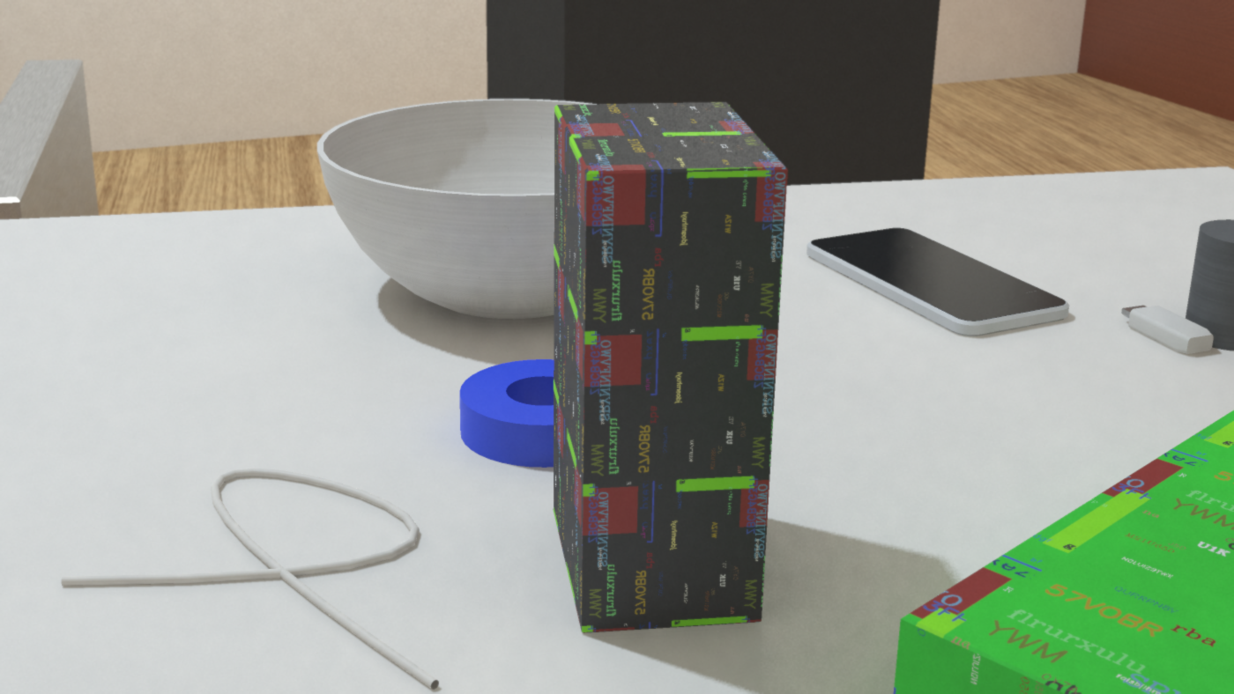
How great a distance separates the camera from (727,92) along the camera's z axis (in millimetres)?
1804

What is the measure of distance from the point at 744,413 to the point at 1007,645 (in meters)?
0.120

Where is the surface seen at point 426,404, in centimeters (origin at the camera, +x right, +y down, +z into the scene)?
(-8.5, 2.6, 71.7)

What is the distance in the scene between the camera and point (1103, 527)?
0.502 meters

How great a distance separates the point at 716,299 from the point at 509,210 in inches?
10.09

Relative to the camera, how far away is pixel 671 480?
0.524 metres

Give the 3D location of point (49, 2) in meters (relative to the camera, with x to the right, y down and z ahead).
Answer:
(-1.284, -0.781, 3.646)

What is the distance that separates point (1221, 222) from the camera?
31.89 inches

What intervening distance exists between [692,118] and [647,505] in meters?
0.132

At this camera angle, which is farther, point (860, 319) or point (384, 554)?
point (860, 319)

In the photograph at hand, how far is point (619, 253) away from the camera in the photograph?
19.41 inches

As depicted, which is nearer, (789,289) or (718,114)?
(718,114)

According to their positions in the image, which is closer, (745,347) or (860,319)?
(745,347)

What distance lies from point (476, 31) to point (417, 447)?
3.502 meters

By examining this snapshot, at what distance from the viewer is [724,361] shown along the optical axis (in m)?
0.512

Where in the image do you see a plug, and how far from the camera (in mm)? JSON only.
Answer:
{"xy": [1169, 328], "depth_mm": 795}

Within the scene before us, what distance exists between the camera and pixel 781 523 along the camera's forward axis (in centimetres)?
61.8

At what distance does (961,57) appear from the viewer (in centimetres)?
466.6
